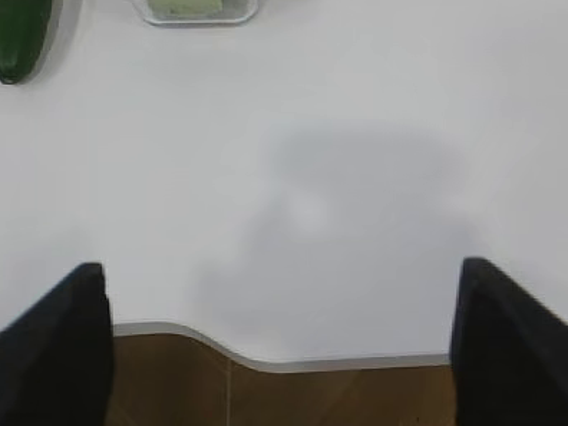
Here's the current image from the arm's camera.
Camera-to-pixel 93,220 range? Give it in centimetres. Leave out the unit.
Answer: 39.5
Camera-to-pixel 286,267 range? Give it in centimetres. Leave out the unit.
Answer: 36.9
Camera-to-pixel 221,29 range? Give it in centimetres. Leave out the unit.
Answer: 45.7
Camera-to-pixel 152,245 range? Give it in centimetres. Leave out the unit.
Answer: 38.3
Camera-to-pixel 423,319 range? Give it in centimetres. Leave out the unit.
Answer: 34.9
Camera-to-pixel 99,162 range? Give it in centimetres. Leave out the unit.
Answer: 41.4
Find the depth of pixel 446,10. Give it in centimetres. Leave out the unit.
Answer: 44.6
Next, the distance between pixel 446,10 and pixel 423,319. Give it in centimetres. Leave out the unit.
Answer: 21.0
